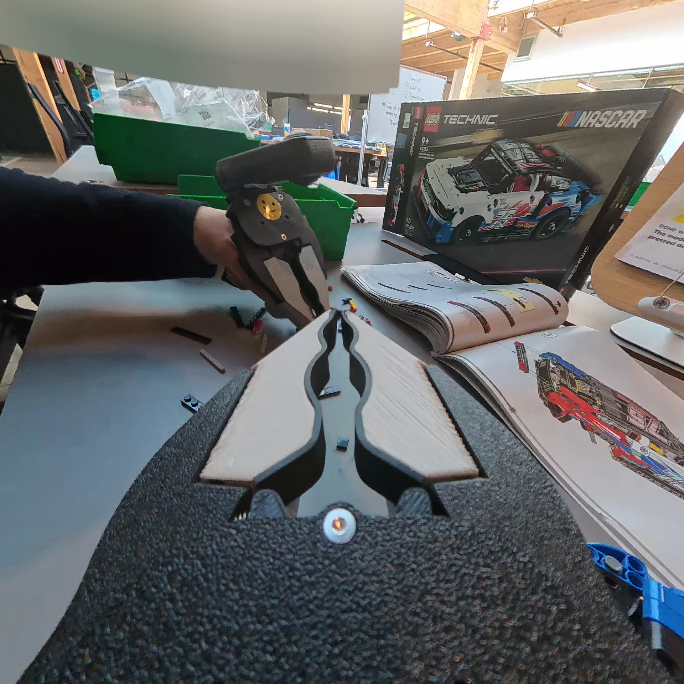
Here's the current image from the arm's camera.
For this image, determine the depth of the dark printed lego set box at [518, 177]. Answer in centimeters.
About 45.7 centimeters from the camera.

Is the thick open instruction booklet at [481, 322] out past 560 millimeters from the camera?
No.

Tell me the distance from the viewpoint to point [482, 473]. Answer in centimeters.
6.5 centimeters or so.

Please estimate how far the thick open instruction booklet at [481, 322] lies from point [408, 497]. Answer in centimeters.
I'd say 27.7 centimeters.

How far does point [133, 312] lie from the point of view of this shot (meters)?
Roughly 0.331 meters from the viewpoint.

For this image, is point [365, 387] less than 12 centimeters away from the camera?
Yes.

